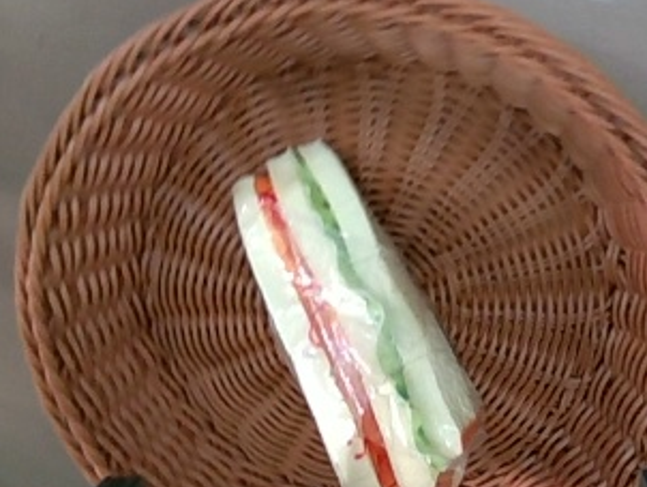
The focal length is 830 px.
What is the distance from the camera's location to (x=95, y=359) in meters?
0.40

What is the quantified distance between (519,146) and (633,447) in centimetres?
14.0

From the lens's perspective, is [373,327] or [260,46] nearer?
[373,327]

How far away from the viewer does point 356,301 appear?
0.32 metres

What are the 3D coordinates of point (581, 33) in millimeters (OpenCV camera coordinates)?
(112, -91, 345)

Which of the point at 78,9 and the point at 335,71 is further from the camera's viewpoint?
the point at 78,9

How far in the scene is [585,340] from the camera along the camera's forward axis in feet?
1.23

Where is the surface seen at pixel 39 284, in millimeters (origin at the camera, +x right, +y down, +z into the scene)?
(-118, 16, 376)

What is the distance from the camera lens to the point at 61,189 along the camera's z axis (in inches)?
14.25

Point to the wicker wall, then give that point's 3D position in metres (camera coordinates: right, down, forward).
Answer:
[146, 299], at (-0.083, 0.026, 0.419)

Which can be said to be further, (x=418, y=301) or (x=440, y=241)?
(x=440, y=241)

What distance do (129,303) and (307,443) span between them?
10.9 centimetres

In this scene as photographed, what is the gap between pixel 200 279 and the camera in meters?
0.40

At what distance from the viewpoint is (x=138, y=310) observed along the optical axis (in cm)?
41.8

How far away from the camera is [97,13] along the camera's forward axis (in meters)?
0.39

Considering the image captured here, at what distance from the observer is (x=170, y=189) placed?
1.308 ft

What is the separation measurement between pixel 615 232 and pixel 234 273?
0.572 feet

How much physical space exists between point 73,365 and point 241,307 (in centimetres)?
7.6
